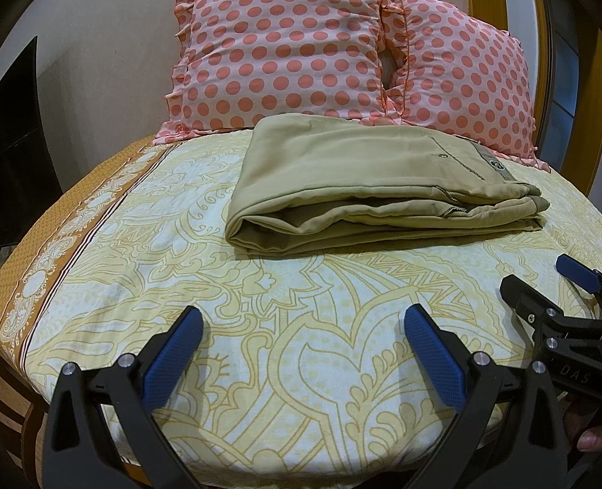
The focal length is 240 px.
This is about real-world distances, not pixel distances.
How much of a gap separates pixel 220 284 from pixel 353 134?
24.7cm

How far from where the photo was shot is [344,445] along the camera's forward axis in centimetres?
6.9

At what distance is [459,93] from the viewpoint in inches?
13.63

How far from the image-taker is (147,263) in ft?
0.475

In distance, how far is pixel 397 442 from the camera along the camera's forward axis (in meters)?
0.067

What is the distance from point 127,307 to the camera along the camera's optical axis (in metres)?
0.116

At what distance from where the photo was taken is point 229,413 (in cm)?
8.0

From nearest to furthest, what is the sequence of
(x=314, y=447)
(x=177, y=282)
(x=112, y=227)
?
(x=314, y=447) → (x=177, y=282) → (x=112, y=227)

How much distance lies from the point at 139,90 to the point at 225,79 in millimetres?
330

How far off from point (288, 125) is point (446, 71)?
37.9cm

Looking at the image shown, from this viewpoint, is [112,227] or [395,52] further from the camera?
[395,52]

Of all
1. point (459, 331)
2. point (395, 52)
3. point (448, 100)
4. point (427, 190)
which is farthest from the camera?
point (395, 52)

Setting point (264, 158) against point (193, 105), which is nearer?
point (264, 158)

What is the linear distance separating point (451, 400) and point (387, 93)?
574 millimetres

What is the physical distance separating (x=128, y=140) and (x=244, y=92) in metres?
0.440

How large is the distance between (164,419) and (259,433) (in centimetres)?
4.4

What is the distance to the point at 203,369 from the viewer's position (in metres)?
0.095

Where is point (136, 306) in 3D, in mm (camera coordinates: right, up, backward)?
(-99, -37, -117)

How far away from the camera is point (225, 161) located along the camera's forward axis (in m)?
0.286

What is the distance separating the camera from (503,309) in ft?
0.359

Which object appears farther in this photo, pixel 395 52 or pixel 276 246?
pixel 395 52

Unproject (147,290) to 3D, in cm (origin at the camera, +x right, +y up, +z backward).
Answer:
(-9.6, -2.9, -12.7)

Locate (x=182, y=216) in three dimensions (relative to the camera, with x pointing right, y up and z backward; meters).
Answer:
(-0.101, 0.024, -0.189)
